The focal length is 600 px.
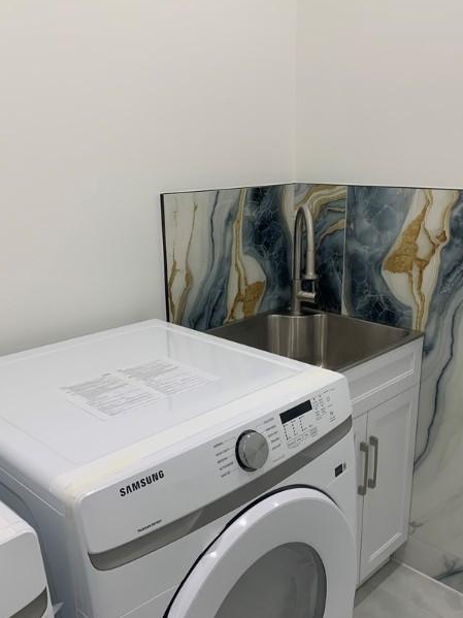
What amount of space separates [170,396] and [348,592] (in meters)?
0.60

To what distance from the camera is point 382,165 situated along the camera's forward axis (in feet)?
6.06

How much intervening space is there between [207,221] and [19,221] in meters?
0.57

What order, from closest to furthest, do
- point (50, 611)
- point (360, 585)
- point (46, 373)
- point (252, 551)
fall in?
point (50, 611) < point (252, 551) < point (46, 373) < point (360, 585)

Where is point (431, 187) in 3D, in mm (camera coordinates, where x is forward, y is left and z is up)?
(1748, -590, 358)

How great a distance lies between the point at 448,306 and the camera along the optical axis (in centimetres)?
177

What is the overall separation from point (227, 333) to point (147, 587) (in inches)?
42.7

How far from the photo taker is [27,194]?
1420 millimetres

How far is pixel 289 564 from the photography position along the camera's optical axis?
1172 mm

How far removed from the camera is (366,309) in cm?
196

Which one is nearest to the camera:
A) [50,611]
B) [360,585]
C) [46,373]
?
[50,611]

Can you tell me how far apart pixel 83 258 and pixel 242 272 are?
0.57 metres

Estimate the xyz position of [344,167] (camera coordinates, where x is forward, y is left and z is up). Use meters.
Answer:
(1.94, -0.37, 0.46)

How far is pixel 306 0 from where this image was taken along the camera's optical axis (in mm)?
1934

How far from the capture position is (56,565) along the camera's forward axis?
35.0 inches

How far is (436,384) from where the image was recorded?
73.1 inches

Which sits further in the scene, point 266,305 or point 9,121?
point 266,305

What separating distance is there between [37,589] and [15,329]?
0.82m

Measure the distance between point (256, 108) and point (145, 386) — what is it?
3.58ft

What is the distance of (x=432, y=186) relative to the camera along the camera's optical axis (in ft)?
5.73

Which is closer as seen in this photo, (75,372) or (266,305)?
(75,372)

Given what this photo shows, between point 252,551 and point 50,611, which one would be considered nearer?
point 50,611

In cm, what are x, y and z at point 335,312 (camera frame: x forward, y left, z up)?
(205, -36, -1)
